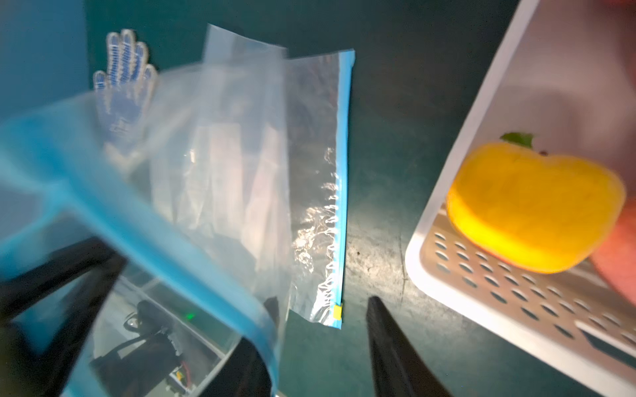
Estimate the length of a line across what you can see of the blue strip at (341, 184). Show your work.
Real size ≈ 23.6 cm
Edge pixels: (337, 304), (347, 51)
Size in pixels = √((347 - 337)² + (304 - 51)²) = 253 px
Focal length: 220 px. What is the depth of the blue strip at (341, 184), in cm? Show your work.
Depth = focal length · real size / size in pixels = 220 · 23.6 / 253 = 20.5 cm
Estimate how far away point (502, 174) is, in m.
0.119
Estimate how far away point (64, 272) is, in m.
0.096
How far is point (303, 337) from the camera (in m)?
0.271
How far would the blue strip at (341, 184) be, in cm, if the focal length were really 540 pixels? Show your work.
Depth = focal length · real size / size in pixels = 540 · 23.6 / 253 = 50.4 cm
